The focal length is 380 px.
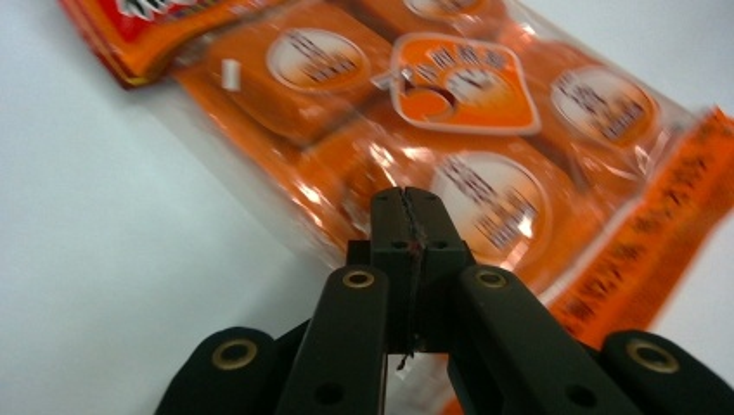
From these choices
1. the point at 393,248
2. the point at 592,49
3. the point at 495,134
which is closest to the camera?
the point at 393,248

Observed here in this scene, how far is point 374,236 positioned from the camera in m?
0.081

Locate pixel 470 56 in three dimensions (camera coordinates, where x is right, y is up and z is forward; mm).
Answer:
(41, 61, 151)

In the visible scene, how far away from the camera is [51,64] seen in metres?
0.151

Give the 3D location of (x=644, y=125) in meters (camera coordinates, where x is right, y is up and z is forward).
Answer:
(0.118, 0.035, 0.158)

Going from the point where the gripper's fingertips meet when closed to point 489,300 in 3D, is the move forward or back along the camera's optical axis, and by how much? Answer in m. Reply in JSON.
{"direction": "back", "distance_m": 0.048}

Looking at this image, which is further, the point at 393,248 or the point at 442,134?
the point at 442,134

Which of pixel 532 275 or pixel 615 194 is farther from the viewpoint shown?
pixel 615 194

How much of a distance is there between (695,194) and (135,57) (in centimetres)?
21.4

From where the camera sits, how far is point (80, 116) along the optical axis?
140 mm

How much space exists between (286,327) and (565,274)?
8.2 centimetres

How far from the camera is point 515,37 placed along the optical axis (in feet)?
0.566

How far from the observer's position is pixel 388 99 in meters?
0.122

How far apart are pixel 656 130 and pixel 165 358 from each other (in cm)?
20.3

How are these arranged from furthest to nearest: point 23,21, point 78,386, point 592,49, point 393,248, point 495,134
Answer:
point 592,49, point 23,21, point 495,134, point 78,386, point 393,248

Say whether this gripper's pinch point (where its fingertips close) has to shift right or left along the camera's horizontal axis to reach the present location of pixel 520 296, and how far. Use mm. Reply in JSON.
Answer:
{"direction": "right", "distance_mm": 18}

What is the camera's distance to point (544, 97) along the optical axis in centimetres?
15.0

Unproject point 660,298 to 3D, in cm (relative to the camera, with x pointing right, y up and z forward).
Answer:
(8.4, -2.6, 10.7)

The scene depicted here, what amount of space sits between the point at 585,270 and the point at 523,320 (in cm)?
6.2

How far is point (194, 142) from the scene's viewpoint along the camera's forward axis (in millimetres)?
139

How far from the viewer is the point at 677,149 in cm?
15.6

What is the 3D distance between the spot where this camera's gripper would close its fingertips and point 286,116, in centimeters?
4.9

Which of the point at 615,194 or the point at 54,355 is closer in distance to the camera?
the point at 54,355

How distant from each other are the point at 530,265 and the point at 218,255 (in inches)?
3.68

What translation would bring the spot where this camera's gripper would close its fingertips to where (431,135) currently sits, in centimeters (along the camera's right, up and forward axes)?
(1.1, 3.0, 0.4)

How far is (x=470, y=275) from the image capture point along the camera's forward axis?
73 millimetres

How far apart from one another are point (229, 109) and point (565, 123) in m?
0.123
